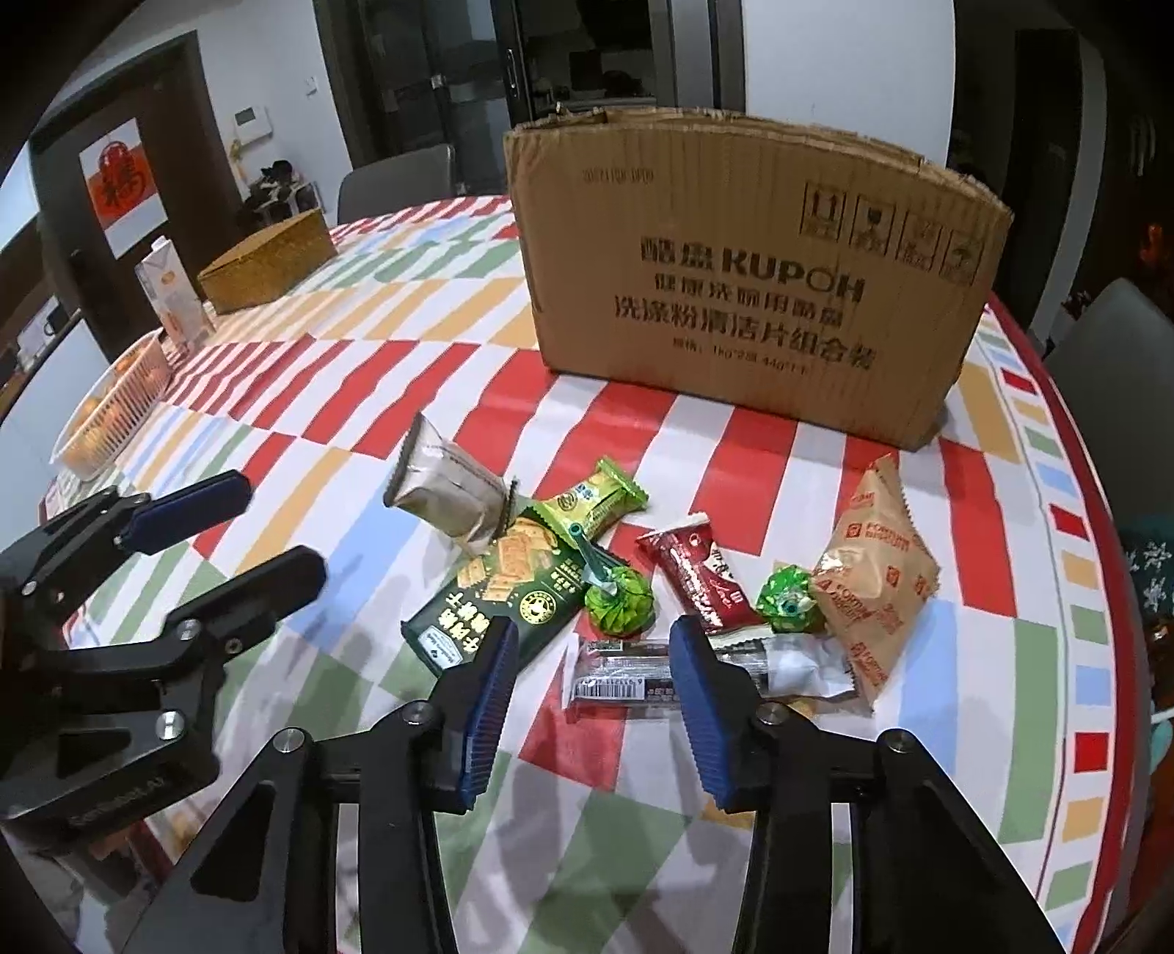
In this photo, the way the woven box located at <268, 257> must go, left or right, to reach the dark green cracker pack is right.
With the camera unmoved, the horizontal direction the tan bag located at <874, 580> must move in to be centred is left.
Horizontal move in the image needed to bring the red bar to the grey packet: left.
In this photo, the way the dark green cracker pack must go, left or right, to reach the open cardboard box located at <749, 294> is right.
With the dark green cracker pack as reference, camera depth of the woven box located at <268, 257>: farther.
